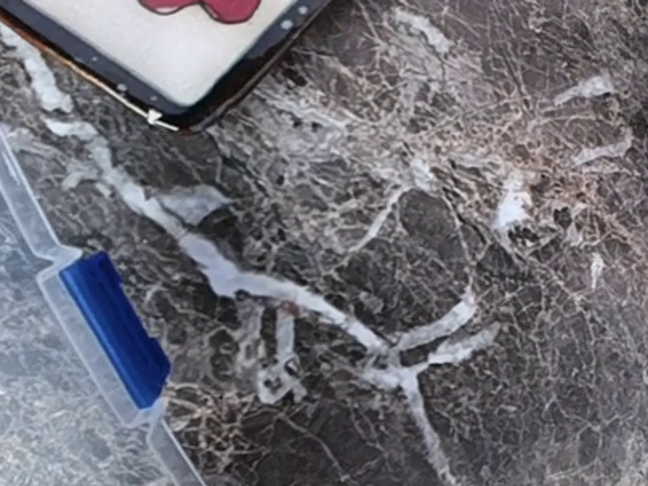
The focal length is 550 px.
(1) Estimate depth: the point at (388, 153).
Solution: 0.122 meters
(2) Report the depth value at the point at (63, 37).
Solution: 0.091 meters
(3) What depth would a depth sensor at the camera report for the point at (146, 186)?
Solution: 0.111 meters
(4) i need the depth for the point at (595, 60)
Solution: 0.135 meters
